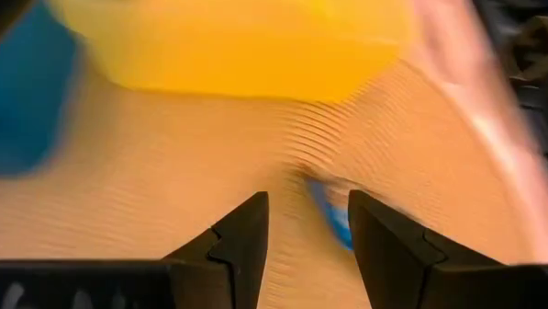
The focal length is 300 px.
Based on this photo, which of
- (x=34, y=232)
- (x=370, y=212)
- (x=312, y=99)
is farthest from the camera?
(x=312, y=99)

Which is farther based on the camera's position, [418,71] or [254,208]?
[418,71]

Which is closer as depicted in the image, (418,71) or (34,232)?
(34,232)

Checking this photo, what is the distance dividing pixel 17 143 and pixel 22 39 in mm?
72

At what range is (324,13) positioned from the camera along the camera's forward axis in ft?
0.85

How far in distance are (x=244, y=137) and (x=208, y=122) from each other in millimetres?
24

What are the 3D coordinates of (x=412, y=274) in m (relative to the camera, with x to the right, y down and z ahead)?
(0.030, 0.026, 0.063)

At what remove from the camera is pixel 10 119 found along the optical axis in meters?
0.17

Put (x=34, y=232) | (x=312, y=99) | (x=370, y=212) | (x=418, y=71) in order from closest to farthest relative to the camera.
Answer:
(x=370, y=212), (x=34, y=232), (x=312, y=99), (x=418, y=71)

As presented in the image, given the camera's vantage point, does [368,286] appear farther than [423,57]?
No

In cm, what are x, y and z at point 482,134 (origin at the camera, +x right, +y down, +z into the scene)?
(17.4, -1.6, 24.0)

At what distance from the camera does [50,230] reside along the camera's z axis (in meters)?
0.15

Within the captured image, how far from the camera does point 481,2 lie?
0.32m

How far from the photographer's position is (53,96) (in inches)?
6.85

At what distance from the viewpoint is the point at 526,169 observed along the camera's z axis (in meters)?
0.23

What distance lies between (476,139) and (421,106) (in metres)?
0.05

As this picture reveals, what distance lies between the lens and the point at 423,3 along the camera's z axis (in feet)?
0.98

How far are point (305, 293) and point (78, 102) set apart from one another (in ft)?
0.56

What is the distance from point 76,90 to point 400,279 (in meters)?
0.20

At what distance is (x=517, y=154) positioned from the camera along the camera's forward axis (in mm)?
240

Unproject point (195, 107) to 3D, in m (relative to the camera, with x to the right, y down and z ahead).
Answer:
(-0.050, -0.030, 0.193)

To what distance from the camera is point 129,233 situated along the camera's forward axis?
0.507ft

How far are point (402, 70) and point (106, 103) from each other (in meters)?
0.23
